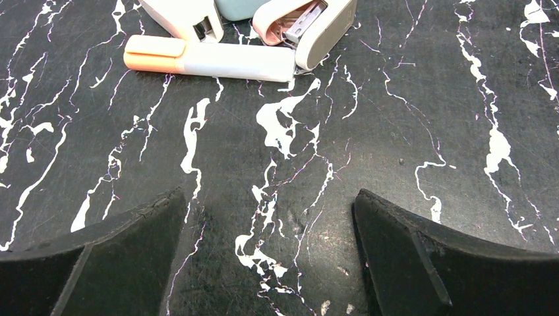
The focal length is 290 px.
Input: Which is the far one, the surface at (208, 253) or the surface at (225, 84)?
Output: the surface at (225, 84)
Input: I want to know how far the black marbled table @ (277, 131) is from the camera.
Output: 174 mm
Input: Camera distance of the surface at (258, 228)?
Output: 154 mm
Input: How far is the surface at (173, 244) from me, looking through this camera?
Output: 130 mm
Input: From the viewpoint of this shot, is the surface at (89, 255) under 100 mm away?
Output: yes
Input: Which is the more distant of the surface at (300, 26) and the surface at (79, 258)?
Output: the surface at (300, 26)
